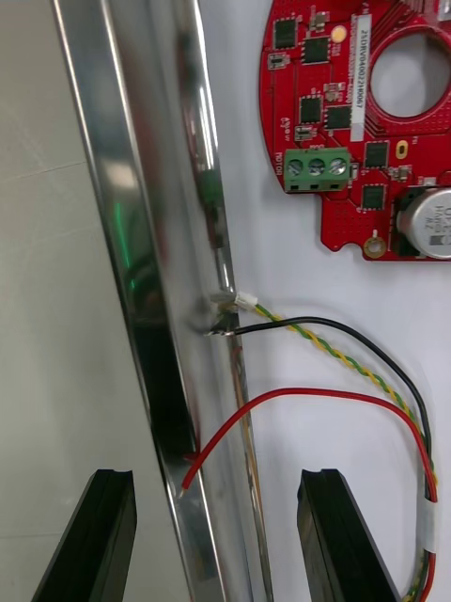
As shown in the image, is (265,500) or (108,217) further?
(265,500)

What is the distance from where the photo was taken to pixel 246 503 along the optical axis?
0.12 metres

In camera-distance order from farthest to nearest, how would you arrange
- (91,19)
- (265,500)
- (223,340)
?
(265,500) > (223,340) > (91,19)

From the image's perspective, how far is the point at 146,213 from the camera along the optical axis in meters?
0.08

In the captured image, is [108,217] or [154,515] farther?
[154,515]

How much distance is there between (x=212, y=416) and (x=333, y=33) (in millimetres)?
103

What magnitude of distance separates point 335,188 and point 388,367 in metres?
0.06

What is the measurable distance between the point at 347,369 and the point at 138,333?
0.07 m

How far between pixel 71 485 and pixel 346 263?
129 millimetres

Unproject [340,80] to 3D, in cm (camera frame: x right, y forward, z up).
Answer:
(3.1, 9.2, 5.5)

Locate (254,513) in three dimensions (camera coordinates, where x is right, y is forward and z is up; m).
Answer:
(0.013, 0.131, -0.075)

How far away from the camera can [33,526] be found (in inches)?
5.86

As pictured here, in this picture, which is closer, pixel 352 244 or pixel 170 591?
pixel 352 244

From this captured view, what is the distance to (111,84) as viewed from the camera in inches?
2.83

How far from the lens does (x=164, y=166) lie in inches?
3.33

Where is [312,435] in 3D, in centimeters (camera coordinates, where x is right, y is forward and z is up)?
(3.2, 12.7, -4.6)

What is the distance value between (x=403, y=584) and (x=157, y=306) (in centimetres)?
15.4

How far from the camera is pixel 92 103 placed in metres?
0.07

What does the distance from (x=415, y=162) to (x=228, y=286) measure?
0.195ft

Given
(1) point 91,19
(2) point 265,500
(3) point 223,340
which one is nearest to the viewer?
(1) point 91,19

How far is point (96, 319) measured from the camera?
0.395 feet

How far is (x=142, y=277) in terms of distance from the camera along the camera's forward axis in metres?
0.08

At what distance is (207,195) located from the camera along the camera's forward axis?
0.10m
